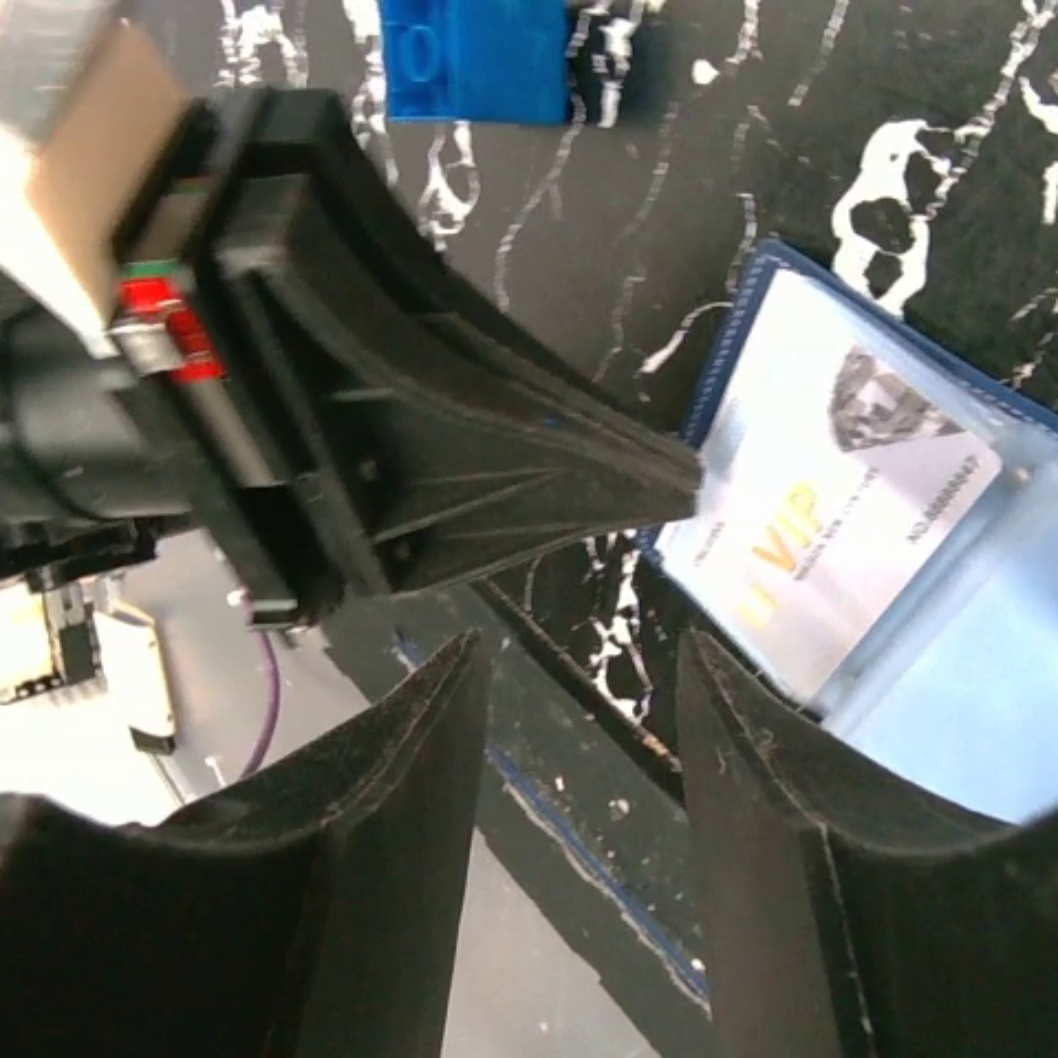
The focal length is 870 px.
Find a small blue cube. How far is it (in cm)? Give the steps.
Pixel: (468, 60)
Edge pixels: (384, 61), (565, 61)
Apparent size = 565 - 384 = 181 px
True size: about 4.9 cm
Depth = focal length * true size / apparent size = 870 * 4.9 / 181 = 23.6 cm
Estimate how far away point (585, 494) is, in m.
0.208
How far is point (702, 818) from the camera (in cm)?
12.0
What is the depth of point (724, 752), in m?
0.101
